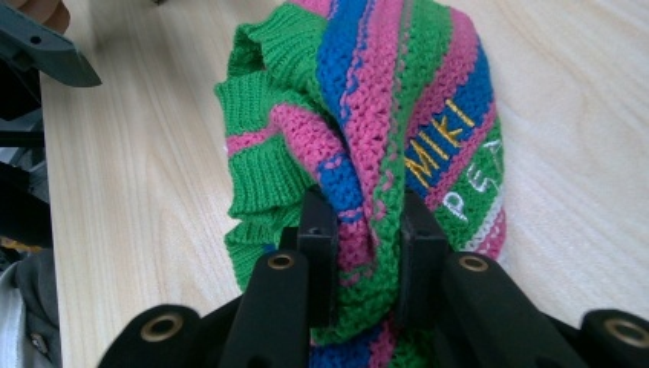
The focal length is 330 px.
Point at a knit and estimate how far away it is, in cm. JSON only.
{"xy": [398, 131], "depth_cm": 8.7}
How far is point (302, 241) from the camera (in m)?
0.074
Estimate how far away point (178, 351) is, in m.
0.050
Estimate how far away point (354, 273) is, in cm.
8.2
